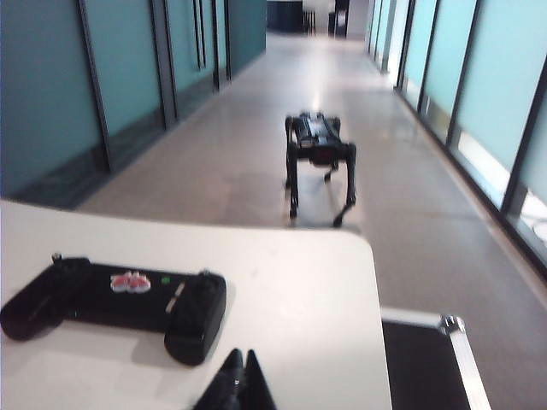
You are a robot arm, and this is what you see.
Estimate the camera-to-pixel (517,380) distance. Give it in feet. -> The camera is 3.9 feet from pixel (517,380).
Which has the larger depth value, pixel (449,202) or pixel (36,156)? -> Pixel (449,202) is further away.
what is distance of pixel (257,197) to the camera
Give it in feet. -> Around 7.3 feet.
